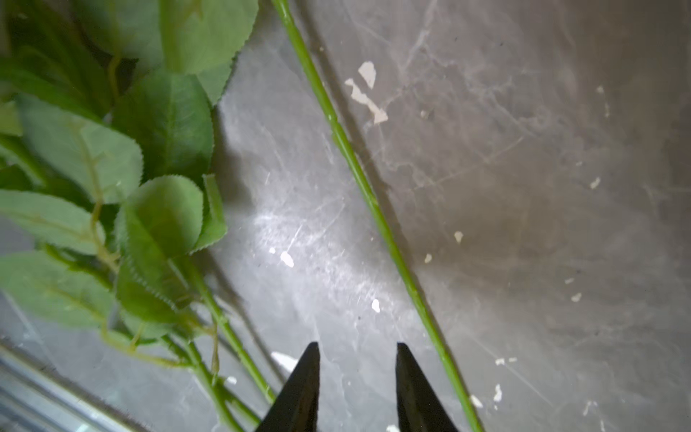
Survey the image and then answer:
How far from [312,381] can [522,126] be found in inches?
4.91

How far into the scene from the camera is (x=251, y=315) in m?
0.146

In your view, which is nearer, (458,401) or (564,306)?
(564,306)

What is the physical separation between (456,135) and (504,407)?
0.145 meters

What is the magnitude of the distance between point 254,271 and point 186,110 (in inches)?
3.24

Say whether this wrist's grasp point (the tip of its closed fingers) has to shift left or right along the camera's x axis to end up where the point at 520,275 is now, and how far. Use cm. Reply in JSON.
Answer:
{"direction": "right", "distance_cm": 8.2}

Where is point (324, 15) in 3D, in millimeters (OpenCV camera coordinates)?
(-12, -80, 103)

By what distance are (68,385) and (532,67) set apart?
1.137 feet

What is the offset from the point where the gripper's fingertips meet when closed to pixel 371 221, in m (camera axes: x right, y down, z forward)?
(0.009, -0.049, 0.027)

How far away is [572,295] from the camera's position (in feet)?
0.389

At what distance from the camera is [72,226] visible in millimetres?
107

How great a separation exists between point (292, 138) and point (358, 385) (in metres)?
0.140

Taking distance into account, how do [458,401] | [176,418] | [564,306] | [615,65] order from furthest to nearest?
1. [176,418]
2. [458,401]
3. [564,306]
4. [615,65]

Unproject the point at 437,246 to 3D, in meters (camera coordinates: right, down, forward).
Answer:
(0.042, 0.014, 0.121)

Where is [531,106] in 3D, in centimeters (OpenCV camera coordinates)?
(7.5, -4.3, 10.1)

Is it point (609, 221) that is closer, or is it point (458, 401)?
point (609, 221)

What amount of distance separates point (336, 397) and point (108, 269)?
14.8cm

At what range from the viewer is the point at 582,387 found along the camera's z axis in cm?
13.0

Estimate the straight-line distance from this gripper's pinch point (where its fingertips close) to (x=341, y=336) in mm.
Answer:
49

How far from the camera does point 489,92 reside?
0.102 meters

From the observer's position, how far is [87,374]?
17.7 centimetres

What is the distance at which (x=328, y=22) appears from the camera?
10.4cm

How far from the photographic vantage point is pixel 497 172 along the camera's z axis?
10.9 centimetres

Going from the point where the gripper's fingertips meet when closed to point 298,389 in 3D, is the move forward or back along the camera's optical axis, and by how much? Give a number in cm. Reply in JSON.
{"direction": "back", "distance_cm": 2.5}

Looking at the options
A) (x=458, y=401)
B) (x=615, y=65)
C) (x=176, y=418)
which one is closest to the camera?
(x=615, y=65)

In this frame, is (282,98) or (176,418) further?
(176,418)

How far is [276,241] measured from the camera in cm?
13.2
